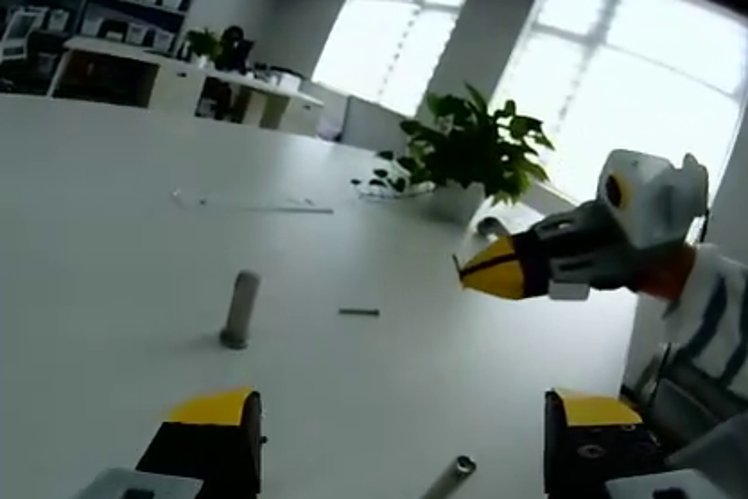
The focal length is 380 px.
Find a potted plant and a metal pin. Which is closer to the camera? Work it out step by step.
Potted plant: pixel (474, 153), depth ≈ 93.7 cm
Metal pin: pixel (463, 467), depth ≈ 18.6 cm
Comparison: 18.6 < 93.7
Closer: metal pin
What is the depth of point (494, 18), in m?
2.67
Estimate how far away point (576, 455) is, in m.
0.07
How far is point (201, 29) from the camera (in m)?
4.05
